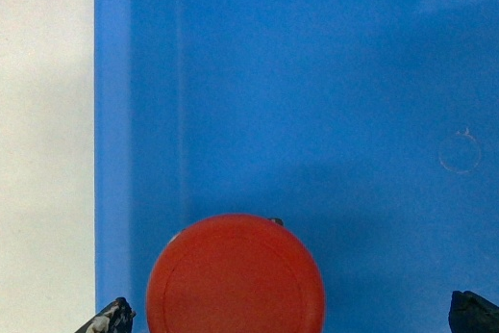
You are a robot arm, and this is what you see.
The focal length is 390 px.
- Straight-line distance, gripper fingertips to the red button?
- 23 millimeters away.
